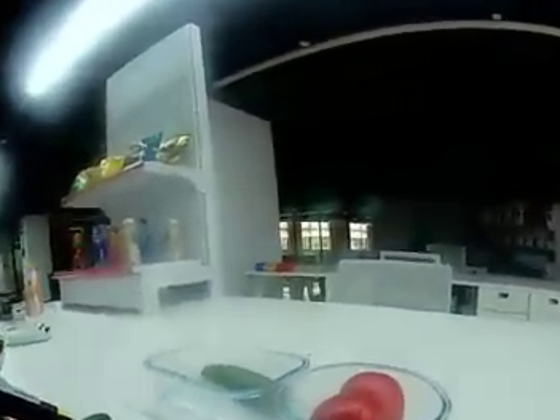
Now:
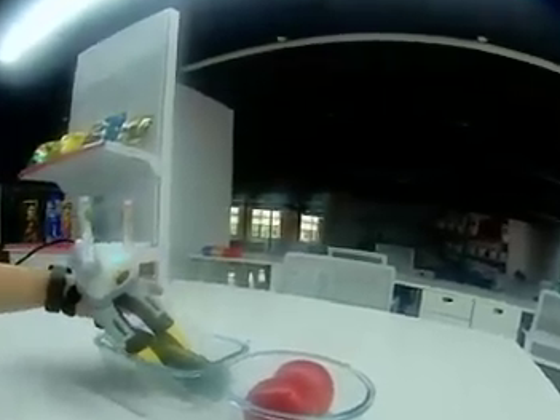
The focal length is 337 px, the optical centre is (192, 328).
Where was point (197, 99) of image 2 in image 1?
[231, 114]
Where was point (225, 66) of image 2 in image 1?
[254, 78]
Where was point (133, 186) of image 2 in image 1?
[177, 204]
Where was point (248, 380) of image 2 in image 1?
[311, 399]
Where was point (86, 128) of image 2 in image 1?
[124, 151]
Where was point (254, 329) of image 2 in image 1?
[313, 343]
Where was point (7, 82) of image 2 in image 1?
[39, 113]
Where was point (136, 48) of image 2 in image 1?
[162, 67]
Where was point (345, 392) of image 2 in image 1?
[417, 404]
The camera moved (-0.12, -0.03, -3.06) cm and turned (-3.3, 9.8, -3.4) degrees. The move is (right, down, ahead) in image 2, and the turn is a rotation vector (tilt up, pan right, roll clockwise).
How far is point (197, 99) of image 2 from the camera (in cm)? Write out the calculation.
Same point in image 1: (231, 114)
Lens distortion: too large to triangulate
Depth by eye ~ 305.2 cm
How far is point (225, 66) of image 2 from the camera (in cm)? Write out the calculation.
Same point in image 1: (254, 78)
Lens distortion: too large to triangulate
Depth by eye ~ 275.7 cm
